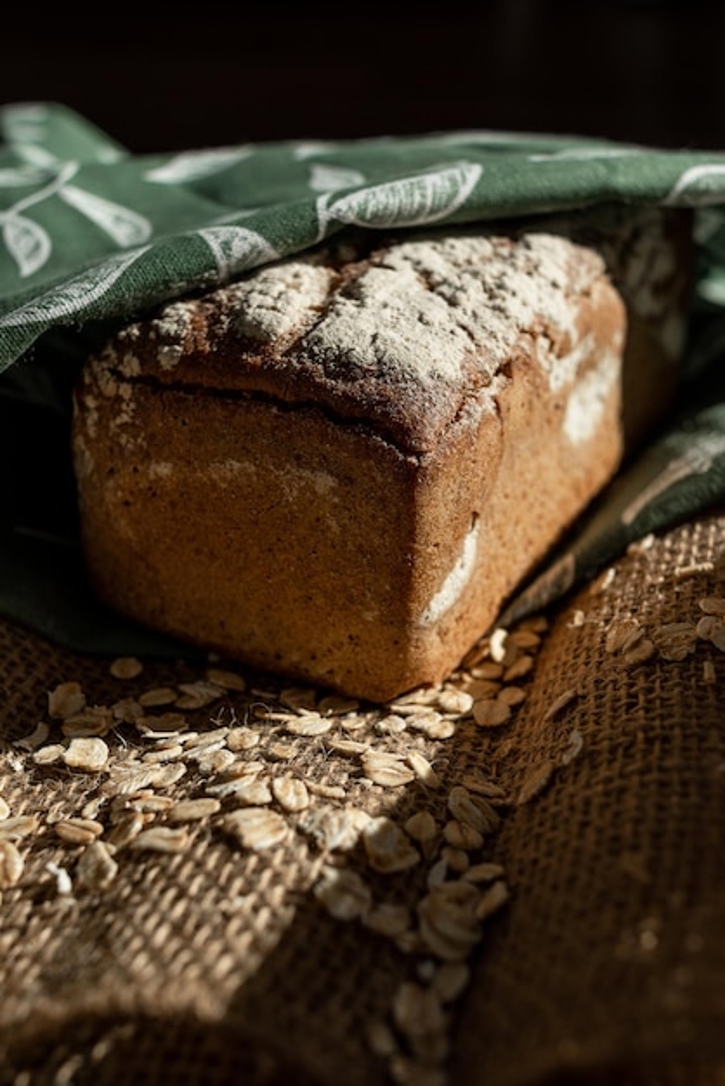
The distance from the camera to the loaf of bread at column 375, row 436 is 46.1 cm.
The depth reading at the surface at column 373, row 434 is 46.1 cm.
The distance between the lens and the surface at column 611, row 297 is 54.6 cm.
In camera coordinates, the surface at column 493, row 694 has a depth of 49.9 cm.
